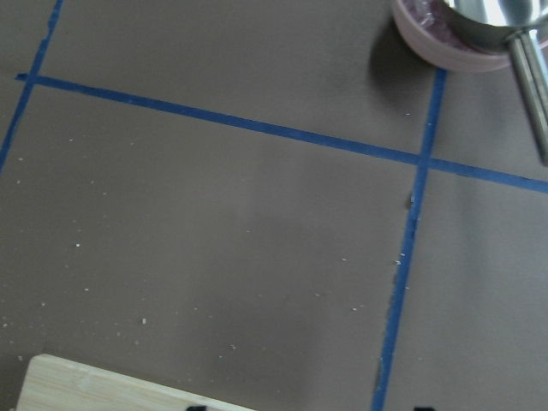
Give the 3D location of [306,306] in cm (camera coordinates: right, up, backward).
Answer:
(2.8, -9.0, -34.7)

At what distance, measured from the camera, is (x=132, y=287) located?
1.191ft

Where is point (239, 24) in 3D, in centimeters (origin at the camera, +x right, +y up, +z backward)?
(-3.5, 18.1, -39.8)

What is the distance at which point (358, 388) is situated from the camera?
0.331 metres

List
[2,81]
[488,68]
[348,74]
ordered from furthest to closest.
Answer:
[2,81], [348,74], [488,68]

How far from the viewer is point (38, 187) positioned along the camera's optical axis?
388 mm

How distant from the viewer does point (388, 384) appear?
0.329 m

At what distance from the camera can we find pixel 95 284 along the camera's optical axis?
36.6 cm

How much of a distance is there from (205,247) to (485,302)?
247 millimetres

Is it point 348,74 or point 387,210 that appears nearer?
point 387,210

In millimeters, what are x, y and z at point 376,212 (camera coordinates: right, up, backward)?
(92, -8, -355)

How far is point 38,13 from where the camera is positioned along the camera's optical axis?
422 millimetres

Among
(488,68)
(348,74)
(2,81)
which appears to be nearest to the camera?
(488,68)

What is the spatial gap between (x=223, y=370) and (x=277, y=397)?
5.2cm

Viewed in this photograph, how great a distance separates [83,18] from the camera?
41.5 centimetres

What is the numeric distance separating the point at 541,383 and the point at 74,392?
38.7cm

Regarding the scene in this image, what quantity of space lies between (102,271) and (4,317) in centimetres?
10.2

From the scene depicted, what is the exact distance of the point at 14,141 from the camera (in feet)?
1.306

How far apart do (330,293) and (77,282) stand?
9.23 inches

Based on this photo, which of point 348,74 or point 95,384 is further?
point 348,74

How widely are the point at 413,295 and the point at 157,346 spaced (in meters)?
0.230

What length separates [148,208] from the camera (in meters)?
0.375

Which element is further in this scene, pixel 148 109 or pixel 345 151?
pixel 148 109
